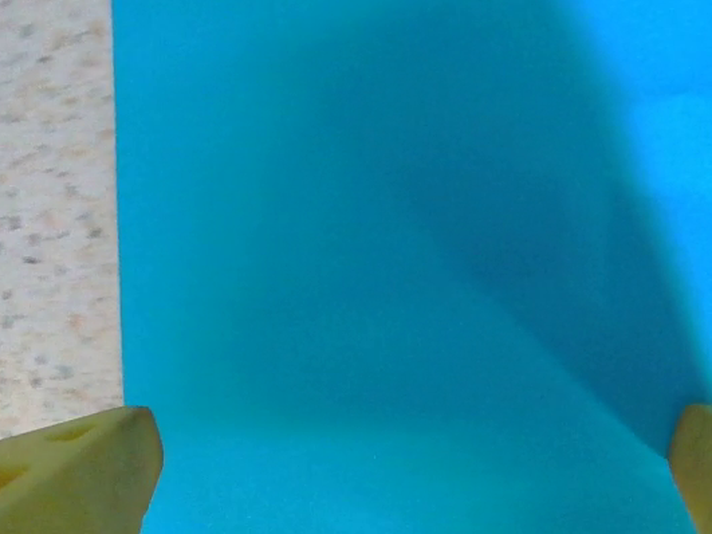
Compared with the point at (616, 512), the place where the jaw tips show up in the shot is higher.
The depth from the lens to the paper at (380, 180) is 4.1 in.
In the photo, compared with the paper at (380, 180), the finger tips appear lower.
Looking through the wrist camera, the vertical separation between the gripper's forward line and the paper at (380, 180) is 1.4 in up.
